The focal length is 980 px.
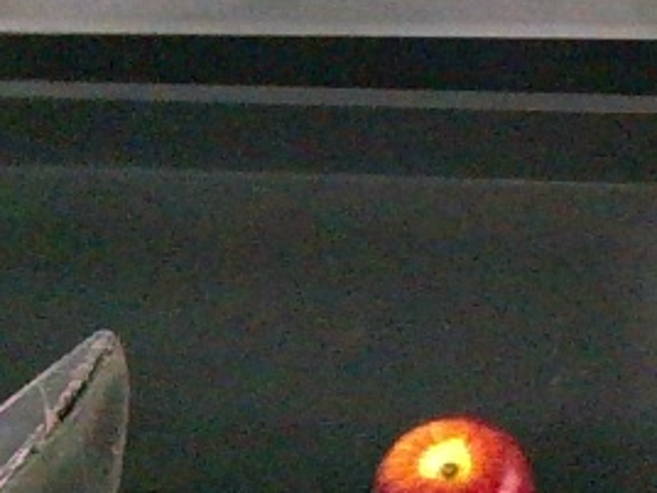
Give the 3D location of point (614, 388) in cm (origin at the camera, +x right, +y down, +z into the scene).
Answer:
(18.3, 9.1, 61.7)

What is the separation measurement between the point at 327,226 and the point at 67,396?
26.93 inches

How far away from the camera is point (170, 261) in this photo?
2.483ft

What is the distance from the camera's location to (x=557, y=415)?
0.605 m

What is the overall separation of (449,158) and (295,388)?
0.251m

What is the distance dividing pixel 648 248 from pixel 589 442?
0.645ft

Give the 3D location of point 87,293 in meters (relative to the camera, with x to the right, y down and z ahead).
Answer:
(-0.173, 0.032, 0.739)

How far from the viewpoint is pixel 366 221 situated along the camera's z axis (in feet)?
2.533

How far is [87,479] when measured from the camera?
9.4cm

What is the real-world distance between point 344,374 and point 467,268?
0.134m

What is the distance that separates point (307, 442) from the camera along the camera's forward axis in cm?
60.6

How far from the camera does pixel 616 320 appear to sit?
2.187 feet

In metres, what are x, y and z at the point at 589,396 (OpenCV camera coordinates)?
(0.166, 0.095, 0.616)

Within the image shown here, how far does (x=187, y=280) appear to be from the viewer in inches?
29.04

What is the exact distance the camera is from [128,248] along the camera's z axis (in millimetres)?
775

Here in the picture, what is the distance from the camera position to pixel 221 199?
2.662 feet
